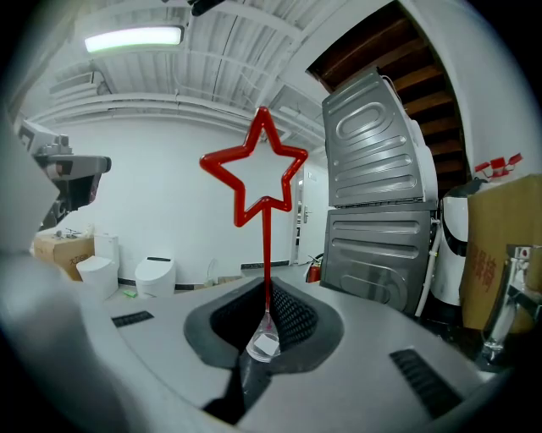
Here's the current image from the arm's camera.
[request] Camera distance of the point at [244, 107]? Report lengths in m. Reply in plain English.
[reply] The estimated depth of the point at [244, 107] from the camera is 1.68 metres.
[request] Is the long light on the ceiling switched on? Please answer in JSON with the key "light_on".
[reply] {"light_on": true}
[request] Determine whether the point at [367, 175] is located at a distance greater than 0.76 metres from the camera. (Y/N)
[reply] N.
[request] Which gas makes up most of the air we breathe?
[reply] Nitrogen
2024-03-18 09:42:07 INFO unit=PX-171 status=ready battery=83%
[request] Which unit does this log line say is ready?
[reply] The log line says unit PX-171 is ready.
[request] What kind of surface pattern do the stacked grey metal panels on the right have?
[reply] They have raised, pressed-in ridges and rounded shapes across the metal.
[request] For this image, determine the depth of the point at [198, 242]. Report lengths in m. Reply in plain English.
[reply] The point at [198, 242] has a depth from the camera of 1.67 metres.
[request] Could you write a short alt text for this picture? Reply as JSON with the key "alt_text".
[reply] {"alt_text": "Fisheye view of a red star-shaped wand standing upright in a white-walled room with toilets and cardboard boxes."}
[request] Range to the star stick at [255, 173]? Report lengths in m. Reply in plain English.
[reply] The distance between the camera and the star stick at [255, 173] comes out to 2.08 metres.
